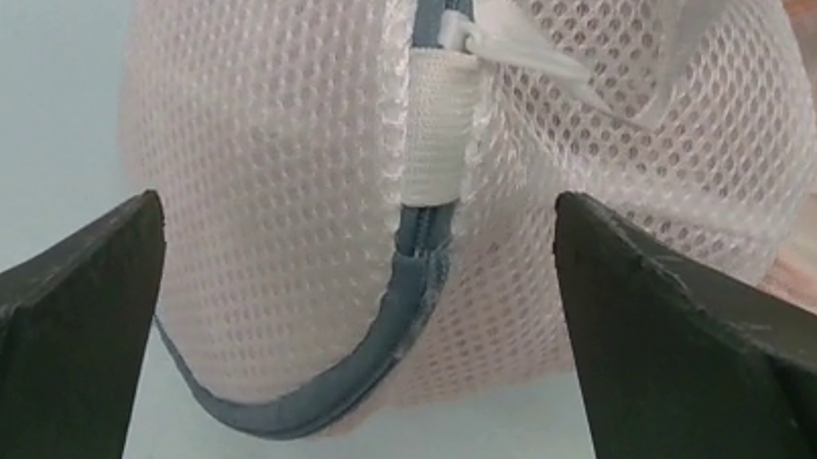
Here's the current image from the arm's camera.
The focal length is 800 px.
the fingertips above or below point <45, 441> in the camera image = above
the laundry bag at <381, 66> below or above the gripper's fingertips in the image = above
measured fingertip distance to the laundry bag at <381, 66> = 3.0 centimeters
